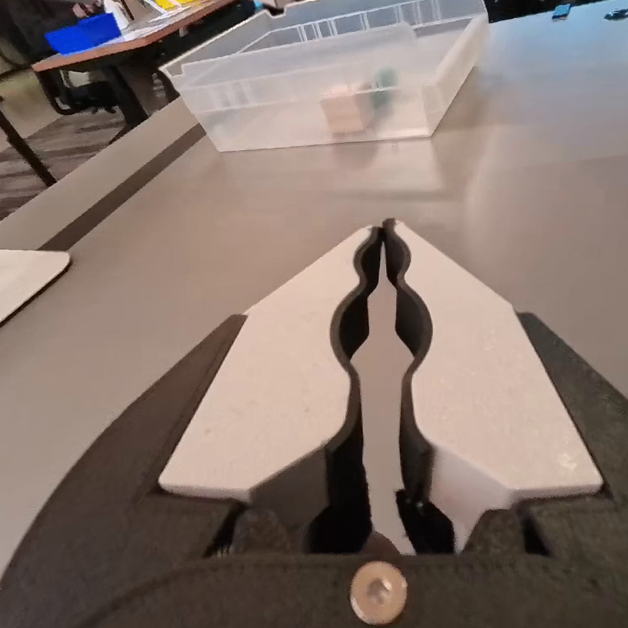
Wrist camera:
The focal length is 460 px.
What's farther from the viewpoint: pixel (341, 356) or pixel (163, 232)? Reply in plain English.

My answer is pixel (163, 232).

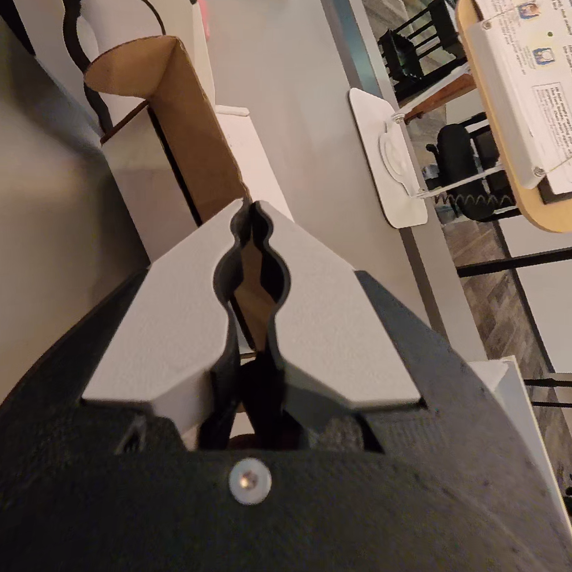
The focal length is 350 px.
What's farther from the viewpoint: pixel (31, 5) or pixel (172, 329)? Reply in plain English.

My answer is pixel (31, 5).

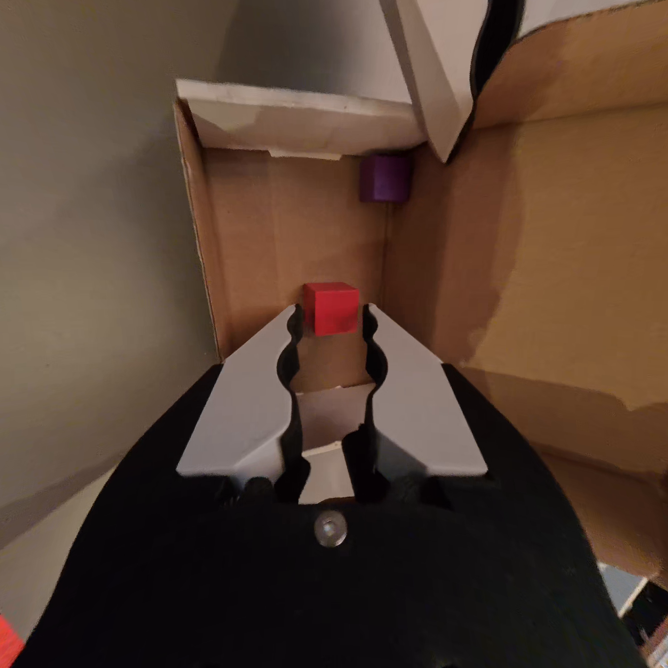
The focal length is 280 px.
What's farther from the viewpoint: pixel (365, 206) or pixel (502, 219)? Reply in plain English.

My answer is pixel (365, 206).

